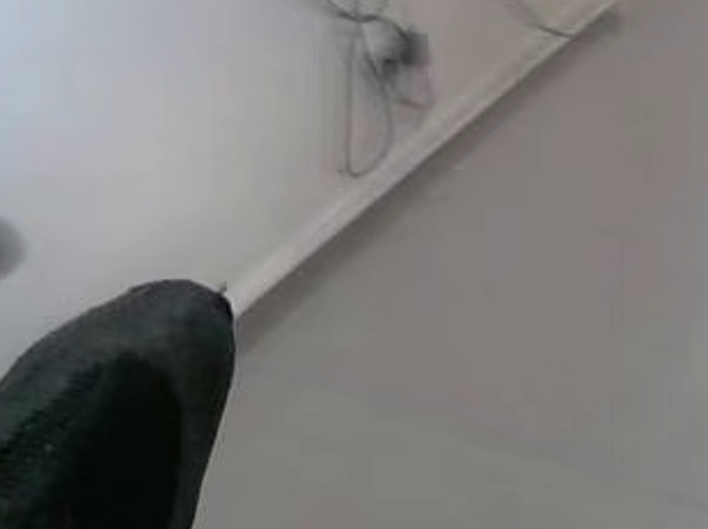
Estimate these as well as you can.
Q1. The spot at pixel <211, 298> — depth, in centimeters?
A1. 11.5 centimeters.

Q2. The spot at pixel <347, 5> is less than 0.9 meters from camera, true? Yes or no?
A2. No.

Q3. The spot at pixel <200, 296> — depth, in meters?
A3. 0.111 meters.

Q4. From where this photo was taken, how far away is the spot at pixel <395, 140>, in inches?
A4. 64.6 inches.

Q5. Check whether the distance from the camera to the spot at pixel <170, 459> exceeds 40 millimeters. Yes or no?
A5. Yes.

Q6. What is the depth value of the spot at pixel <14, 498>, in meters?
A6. 0.067 meters.

